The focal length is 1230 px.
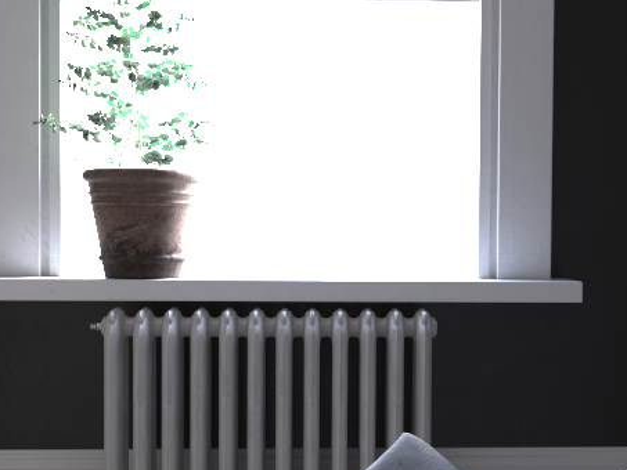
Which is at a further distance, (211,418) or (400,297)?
(211,418)

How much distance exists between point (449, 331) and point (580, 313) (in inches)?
18.0

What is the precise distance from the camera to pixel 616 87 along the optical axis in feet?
13.6

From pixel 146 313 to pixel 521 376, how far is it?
129cm

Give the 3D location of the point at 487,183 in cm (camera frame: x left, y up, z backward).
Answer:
(-58, 17, -405)

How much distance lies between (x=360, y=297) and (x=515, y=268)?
55cm

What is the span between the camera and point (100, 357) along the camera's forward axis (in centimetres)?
417

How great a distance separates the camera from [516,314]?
13.6 feet

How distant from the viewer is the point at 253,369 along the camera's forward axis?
3.78 metres

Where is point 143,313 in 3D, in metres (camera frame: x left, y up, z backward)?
(0.52, -0.24, -3.81)

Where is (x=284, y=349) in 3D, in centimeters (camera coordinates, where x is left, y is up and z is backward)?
(9, -35, -378)

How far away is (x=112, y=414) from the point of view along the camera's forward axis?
149 inches

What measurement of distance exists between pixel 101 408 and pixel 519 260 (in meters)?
1.48

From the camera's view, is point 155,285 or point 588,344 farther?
point 588,344

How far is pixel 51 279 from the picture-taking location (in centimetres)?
388

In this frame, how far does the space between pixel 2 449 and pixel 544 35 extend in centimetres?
227

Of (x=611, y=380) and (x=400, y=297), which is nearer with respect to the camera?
(x=400, y=297)

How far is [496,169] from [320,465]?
116 centimetres

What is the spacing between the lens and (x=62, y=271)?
13.4ft

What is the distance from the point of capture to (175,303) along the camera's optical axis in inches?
164

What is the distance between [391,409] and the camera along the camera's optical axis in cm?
379
